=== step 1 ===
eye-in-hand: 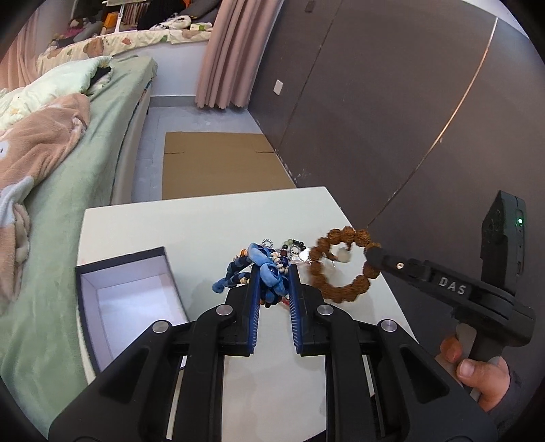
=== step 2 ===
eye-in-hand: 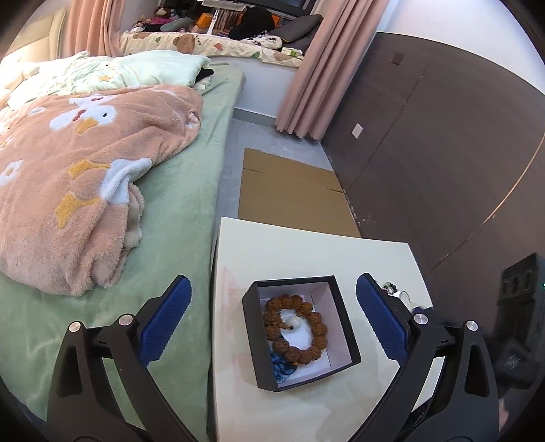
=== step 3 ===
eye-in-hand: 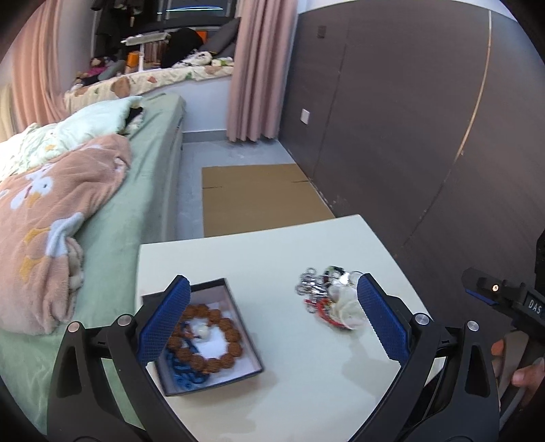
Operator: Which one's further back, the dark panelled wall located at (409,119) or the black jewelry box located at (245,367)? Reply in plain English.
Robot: That's the dark panelled wall.
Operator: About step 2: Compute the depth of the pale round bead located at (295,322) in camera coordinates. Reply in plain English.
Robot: 23.2 centimetres or so.
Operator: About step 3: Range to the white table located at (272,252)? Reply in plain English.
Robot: Its depth is about 34.2 centimetres.
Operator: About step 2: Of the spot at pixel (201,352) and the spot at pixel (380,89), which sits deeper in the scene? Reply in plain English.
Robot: I think the spot at pixel (380,89).
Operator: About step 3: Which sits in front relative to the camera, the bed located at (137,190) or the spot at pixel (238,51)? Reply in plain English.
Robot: The bed located at (137,190), by the look of it.
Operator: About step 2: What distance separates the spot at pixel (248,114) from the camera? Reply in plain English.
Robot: 159.0 centimetres.
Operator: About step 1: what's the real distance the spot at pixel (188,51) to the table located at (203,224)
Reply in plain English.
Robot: Roughly 155.8 centimetres.
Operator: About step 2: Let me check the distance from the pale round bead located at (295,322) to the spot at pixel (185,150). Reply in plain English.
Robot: Roughly 39.2 centimetres in a straight line.
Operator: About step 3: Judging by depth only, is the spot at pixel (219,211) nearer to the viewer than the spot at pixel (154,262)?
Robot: No
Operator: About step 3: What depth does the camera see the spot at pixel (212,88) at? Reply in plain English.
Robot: Its depth is about 136.1 centimetres.
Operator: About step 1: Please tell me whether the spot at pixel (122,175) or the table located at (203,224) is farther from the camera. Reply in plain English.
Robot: the spot at pixel (122,175)
